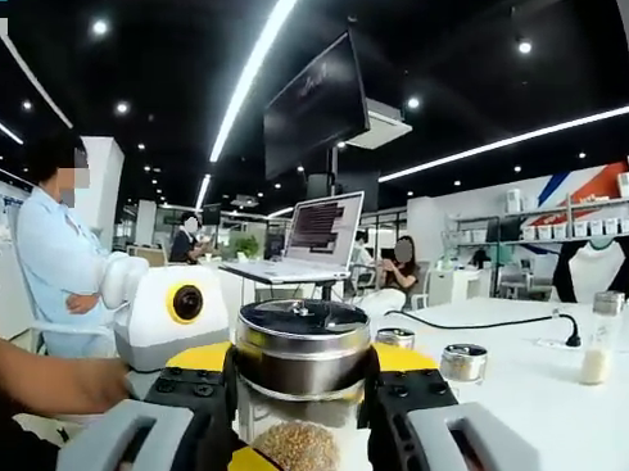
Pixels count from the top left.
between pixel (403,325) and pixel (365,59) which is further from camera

Pixel (365,59).

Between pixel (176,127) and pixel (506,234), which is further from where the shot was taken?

Pixel (176,127).

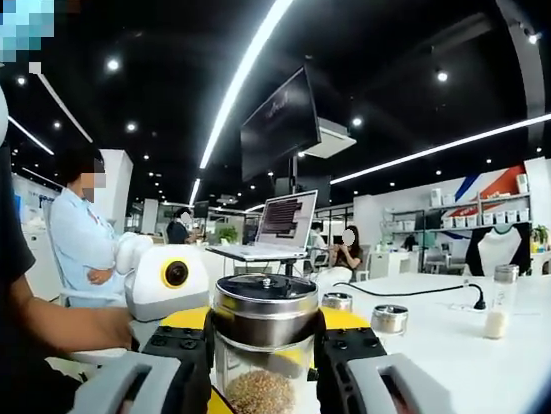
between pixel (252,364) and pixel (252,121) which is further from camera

Pixel (252,121).

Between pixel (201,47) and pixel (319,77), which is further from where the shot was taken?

Pixel (319,77).

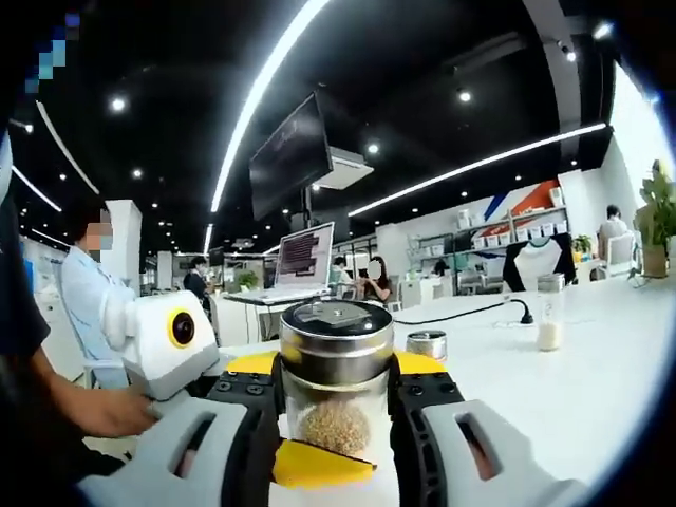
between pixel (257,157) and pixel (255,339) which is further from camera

Pixel (255,339).

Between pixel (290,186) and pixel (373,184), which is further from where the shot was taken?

Pixel (373,184).

